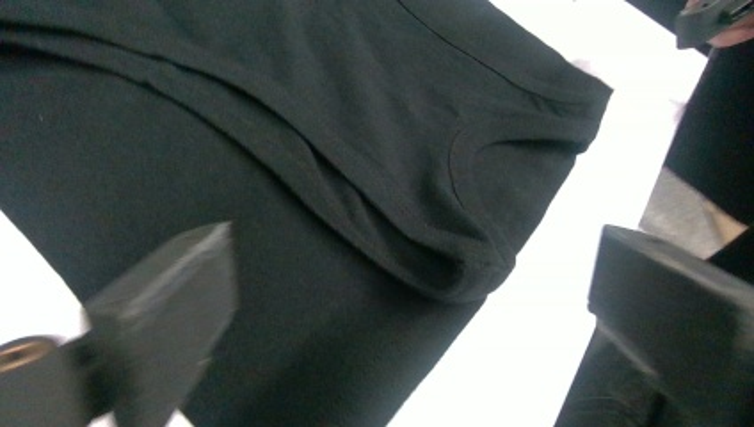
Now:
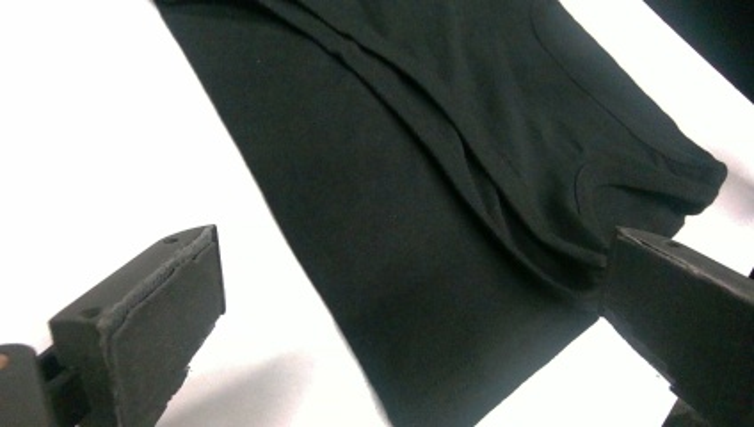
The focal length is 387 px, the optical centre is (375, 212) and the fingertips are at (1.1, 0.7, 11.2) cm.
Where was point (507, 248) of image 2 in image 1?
[370, 257]
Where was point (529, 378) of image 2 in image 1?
[412, 392]
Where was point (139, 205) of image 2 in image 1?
out of view
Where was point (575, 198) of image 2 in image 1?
[449, 174]
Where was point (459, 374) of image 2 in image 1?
[331, 415]
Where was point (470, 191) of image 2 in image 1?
[323, 202]
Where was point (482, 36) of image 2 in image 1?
[327, 13]
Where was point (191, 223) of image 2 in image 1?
out of view
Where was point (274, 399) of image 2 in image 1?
out of view
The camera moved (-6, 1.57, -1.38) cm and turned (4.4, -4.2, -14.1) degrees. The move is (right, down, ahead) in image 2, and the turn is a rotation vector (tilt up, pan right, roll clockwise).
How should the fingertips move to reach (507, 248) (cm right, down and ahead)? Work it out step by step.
Match in image 1: (370, 257)
Lens distortion: small
With the camera's turn undone = (370, 257) rotated by (-4.4, 4.2, 14.1) degrees = (384, 288)
Parallax in x = 384 - 507 = -123 px
Pixels from centre = 384 - 375 = 9 px
Depth = (focal length * move right - pixels from centre * move ahead) / parallax = (387 * (-6) - 9 * (-1.38)) / (-123) = (-2322 - (-12.42)) / (-123) = -2309.58 / (-123) = 18.8 cm
Right of the camera = (x - centre x) * depth / focal length = (507 - 375) * 18.8 / 387 = 6.4 cm
Down from the camera = (y - centre y) * depth / focal length = (248 - 212) * 18.8 / 387 = 1.7 cm
Offset = (right, down, depth) - fingertips = (6.4, 1.7, 18.8) - (1.1, 0.7, 11.2) = (5.3, 1.0, 7.6) cm
Is that point where the fingertips would close? no
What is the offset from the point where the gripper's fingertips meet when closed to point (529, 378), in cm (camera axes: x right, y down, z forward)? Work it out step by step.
Match in image 1: (412, 392)
Lens distortion: small
With the camera's turn undone = (412, 392) rotated by (-4.4, 4.2, 14.1) degrees = (392, 438)
Parallax in x = 392 - 529 = -137 px
Pixels from centre = 392 - 375 = 17 px
Depth = (focal length * move right - pixels from centre * move ahead) / parallax = (387 * (-6) - 17 * (-1.38)) / (-137) = (-2322 - (-23.46)) / (-137) = -2298.54 / (-137) = 16.8 cm
Right of the camera = (x - centre x) * depth / focal length = (529 - 375) * 16.8 / 387 = 6.7 cm
Down from the camera = (y - centre y) * depth / focal length = (378 - 212) * 16.8 / 387 = 7.2 cm
Offset = (right, down, depth) - fingertips = (6.7, 7.2, 16.8) - (1.1, 0.7, 11.2) = (5.6, 6.5, 5.6) cm
Is that point where the fingertips would close? no
